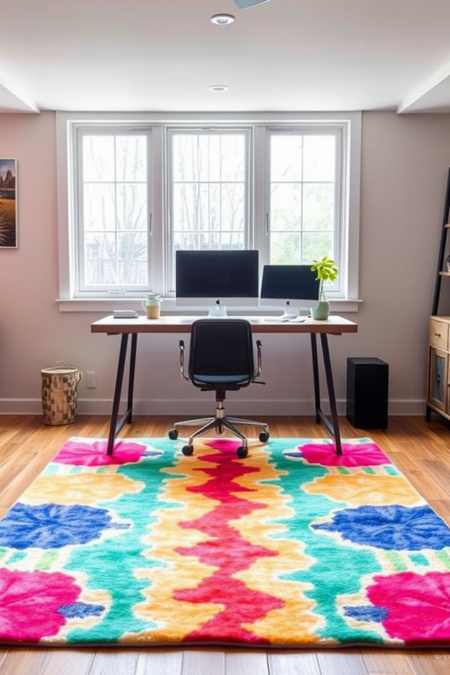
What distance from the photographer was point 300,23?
3296 millimetres

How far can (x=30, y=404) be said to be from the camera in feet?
17.2

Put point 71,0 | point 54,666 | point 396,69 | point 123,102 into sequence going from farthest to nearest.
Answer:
1. point 123,102
2. point 396,69
3. point 71,0
4. point 54,666

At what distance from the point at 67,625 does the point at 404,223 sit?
158 inches

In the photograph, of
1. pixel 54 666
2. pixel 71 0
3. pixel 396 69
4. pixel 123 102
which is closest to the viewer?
pixel 54 666

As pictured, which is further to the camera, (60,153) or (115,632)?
(60,153)

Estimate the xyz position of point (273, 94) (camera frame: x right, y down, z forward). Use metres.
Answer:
(0.34, -1.68, 4.63)

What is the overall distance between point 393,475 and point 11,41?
3104 mm

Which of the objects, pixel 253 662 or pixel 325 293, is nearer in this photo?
pixel 253 662

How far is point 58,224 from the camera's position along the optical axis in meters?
5.11

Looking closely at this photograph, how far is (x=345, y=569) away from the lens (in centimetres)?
250

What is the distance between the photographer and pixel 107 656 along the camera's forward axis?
6.49ft

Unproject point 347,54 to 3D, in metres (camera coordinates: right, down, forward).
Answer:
(0.69, -1.59, 3.77)

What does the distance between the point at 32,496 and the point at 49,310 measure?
7.06 feet

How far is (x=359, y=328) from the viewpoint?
17.1 ft

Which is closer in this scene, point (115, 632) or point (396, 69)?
point (115, 632)

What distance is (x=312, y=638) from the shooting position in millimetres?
2033

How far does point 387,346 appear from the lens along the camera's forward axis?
5218mm

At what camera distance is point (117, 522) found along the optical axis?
9.76ft

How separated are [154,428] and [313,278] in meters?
1.56

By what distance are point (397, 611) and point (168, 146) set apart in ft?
13.0

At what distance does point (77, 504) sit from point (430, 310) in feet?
10.6

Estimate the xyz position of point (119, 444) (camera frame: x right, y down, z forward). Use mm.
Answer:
(-687, 691, 4309)
